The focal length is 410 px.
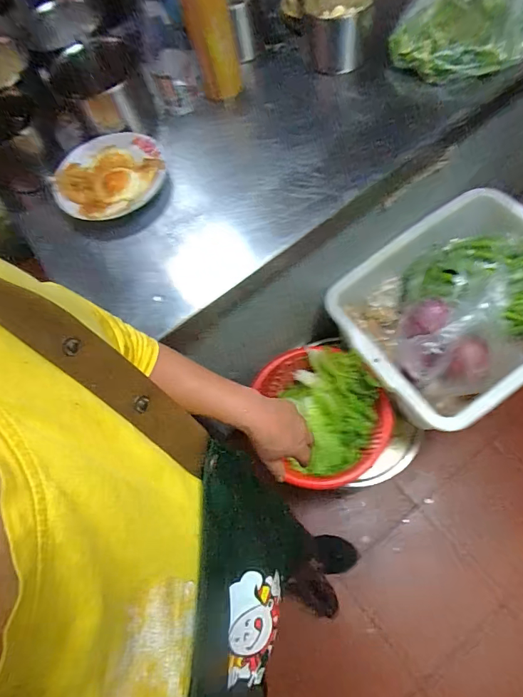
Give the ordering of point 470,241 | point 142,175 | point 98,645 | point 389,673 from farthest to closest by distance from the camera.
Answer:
point 389,673
point 470,241
point 142,175
point 98,645

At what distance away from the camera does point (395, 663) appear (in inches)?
44.56

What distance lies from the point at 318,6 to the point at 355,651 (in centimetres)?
157.0

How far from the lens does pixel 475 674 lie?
1094 millimetres

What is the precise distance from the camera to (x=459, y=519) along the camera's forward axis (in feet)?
4.138

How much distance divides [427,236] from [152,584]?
99.5 centimetres

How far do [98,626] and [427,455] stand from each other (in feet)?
4.548

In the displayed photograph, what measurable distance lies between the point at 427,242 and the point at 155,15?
0.729 metres

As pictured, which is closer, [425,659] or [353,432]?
[353,432]

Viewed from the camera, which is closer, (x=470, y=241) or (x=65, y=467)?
(x=65, y=467)

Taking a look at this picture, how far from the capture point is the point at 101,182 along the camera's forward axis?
71.8cm

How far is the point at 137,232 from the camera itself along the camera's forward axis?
698mm

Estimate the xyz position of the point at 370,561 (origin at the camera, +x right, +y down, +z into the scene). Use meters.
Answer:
(0.326, 0.634, 1.232)

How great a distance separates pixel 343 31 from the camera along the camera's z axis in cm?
73.5

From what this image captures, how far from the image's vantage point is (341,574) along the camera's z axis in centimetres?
119.2

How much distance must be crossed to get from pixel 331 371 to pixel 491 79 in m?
0.625

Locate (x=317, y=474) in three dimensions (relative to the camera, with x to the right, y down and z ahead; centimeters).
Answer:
(11.8, 26.6, 87.5)

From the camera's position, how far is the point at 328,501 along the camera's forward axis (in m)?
1.312

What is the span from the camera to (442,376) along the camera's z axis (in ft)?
2.861

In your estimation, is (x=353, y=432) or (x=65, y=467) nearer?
(x=65, y=467)

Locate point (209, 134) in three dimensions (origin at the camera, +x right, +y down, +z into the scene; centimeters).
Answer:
(-9.6, -39.9, 77.1)

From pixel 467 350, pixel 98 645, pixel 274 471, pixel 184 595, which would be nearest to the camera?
pixel 98 645

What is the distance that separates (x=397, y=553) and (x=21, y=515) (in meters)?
1.297
